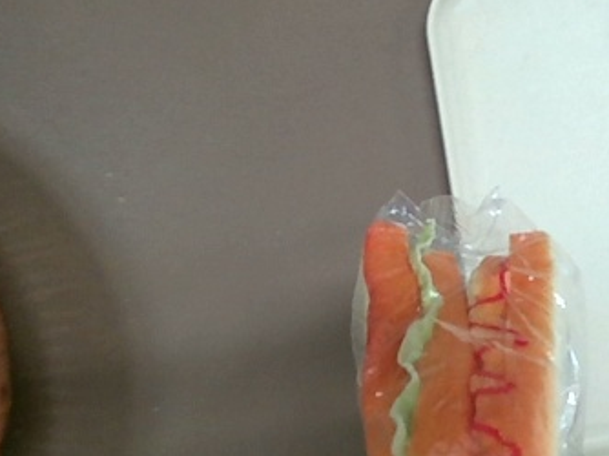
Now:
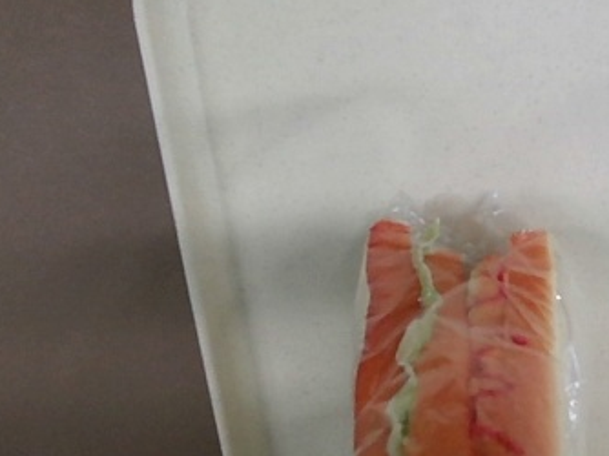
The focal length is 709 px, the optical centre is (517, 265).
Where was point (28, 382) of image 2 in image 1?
[338, 262]
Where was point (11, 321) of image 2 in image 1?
[330, 223]
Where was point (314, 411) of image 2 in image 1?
hidden
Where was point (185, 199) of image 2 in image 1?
[447, 140]
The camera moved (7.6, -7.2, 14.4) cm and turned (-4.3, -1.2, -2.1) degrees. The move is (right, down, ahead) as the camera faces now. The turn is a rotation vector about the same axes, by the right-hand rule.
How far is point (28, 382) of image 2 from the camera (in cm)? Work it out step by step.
Same point in image 1: (338, 262)
Lens distortion: small
With the camera's turn undone = (338, 262) rotated by (4.3, 1.2, 2.1) degrees = (354, 203)
Disparity in x = 354 − 28 = 326 px
Pixels from centre = 354 − 517 = -163 px
Depth = (focal length × move right − pixels from centre × move ahead) / disparity = (709 × 7.6 − (-163) × 14.4) / 326 = (5388.4 − (-2347.2)) / 326 = 7735.6 / 326 = 23.7 cm
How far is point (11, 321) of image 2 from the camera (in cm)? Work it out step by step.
Same point in image 1: (330, 223)
Lens distortion: small
With the camera's turn undone = (330, 223) rotated by (4.3, 1.2, 2.1) degrees = (347, 163)
Disparity in x = 347 − 11 = 336 px
Pixels from centre = 347 − 517 = -170 px
Depth = (focal length × move right − pixels from centre × move ahead) / disparity = (709 × 7.6 − (-170) × 14.4) / 336 = (5388.4 − (-2448)) / 336 = 7836.4 / 336 = 23.3 cm
